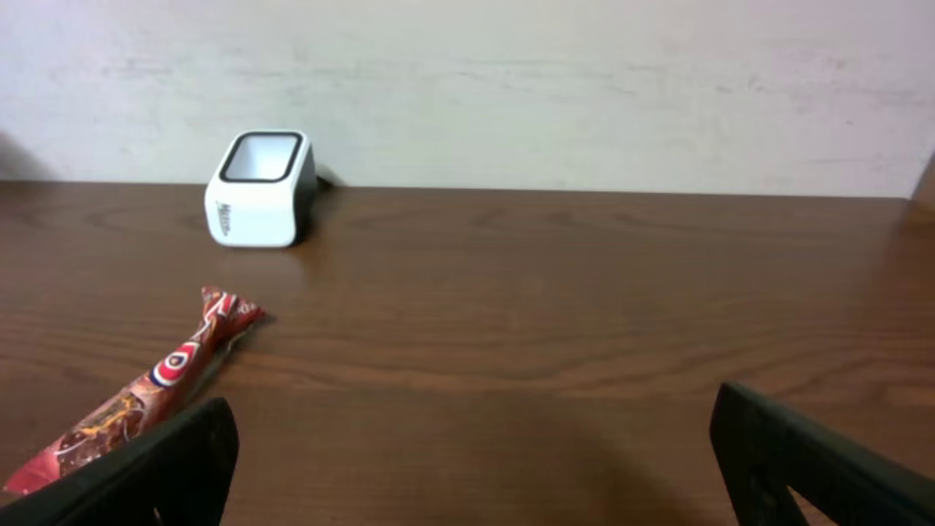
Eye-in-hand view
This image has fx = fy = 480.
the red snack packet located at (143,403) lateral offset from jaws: left 18.1 centimetres
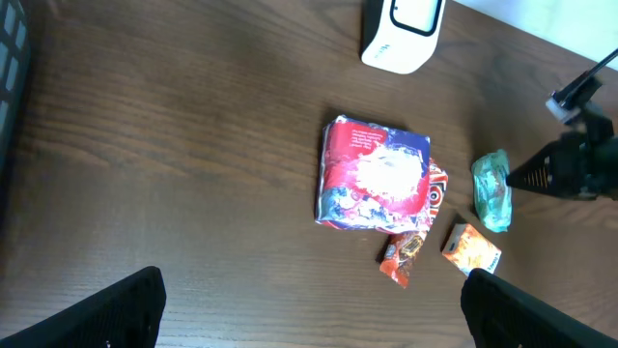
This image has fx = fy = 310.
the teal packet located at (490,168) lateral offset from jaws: right 25.3 centimetres
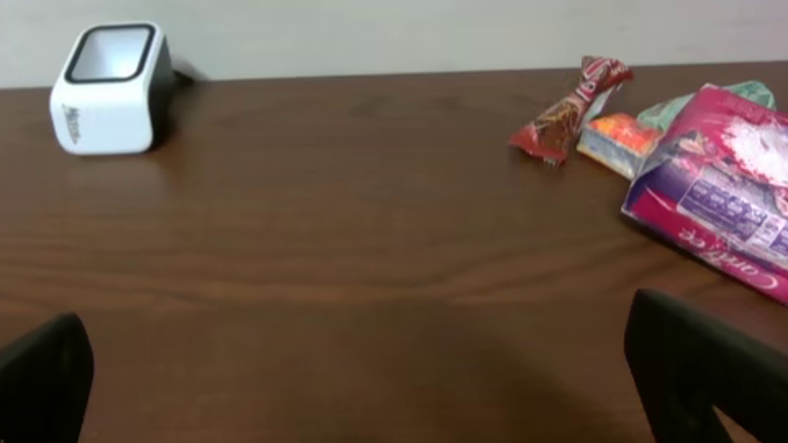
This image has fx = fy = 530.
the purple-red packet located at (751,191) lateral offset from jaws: right 22.9 centimetres
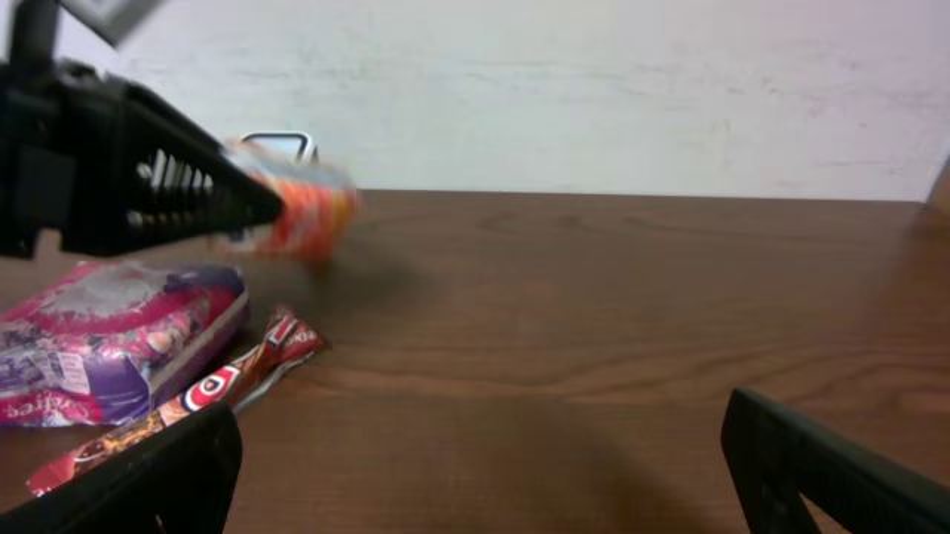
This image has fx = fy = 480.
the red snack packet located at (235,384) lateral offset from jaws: left 14.5 centimetres
